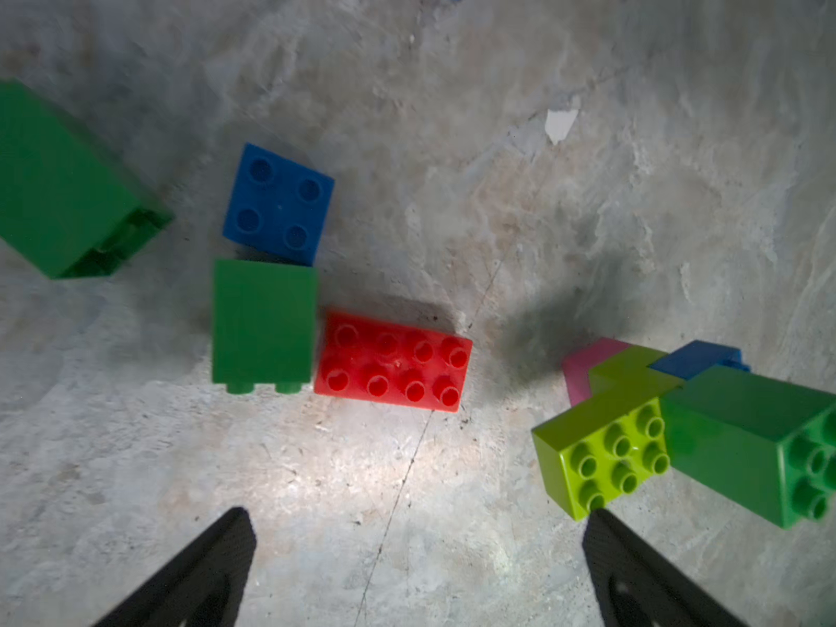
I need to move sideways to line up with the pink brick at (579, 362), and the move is 8.6cm right.
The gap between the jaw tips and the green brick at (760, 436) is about 11.3cm.
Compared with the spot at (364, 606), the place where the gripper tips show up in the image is higher.
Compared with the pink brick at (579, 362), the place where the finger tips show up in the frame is lower.
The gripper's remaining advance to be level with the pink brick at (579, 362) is 9.6cm.
